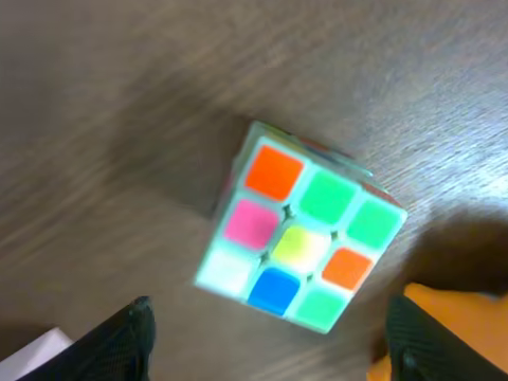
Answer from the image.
1. Lateral shift needed to align the end effector with the cube at x=310, y=220?
1.6 centimeters to the right
2. Quick check: fingertips to the cube at x=310, y=220, along the approach axis, how far?
2.9 centimeters
